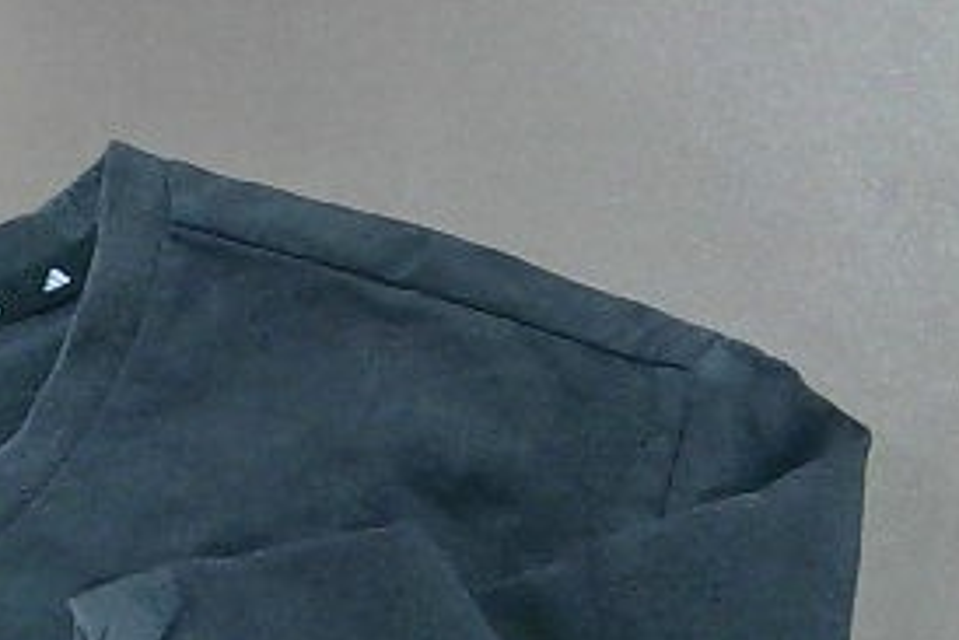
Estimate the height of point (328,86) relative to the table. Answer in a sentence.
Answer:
Point (328,86) is 0 millimetres above the table.
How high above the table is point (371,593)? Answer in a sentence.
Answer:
Relative to the table, the height of point (371,593) is 16 millimetres.
